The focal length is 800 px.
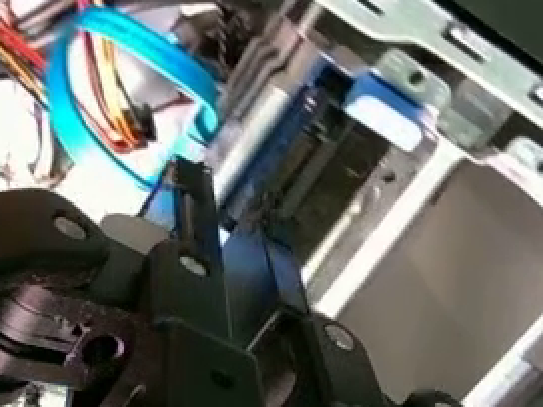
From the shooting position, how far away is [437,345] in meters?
0.265

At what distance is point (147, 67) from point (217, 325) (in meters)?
0.228

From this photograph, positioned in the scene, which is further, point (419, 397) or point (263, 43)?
point (263, 43)

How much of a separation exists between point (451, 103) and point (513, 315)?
0.206ft

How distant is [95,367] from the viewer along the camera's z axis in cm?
10.9

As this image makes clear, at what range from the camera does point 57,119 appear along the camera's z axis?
171 millimetres

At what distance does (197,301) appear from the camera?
0.370 ft

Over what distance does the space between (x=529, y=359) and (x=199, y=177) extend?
0.301 feet

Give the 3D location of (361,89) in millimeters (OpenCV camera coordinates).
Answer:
(19, -24, 178)

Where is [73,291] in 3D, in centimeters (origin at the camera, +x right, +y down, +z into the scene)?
(-2.8, 1.2, 10.9)

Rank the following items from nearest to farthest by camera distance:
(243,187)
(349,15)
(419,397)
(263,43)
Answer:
(419,397), (349,15), (243,187), (263,43)

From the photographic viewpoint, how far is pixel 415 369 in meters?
0.271

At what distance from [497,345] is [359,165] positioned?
61 mm

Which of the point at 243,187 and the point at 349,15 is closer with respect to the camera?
the point at 349,15

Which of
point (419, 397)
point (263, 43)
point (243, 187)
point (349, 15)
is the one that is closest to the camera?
point (419, 397)

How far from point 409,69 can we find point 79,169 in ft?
0.630

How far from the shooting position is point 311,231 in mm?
194

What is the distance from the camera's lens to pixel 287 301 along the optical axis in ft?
0.443

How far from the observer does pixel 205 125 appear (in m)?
0.249

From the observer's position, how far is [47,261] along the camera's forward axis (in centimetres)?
10.3

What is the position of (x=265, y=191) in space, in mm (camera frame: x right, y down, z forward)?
(-2, -3, 191)

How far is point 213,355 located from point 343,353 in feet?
0.111
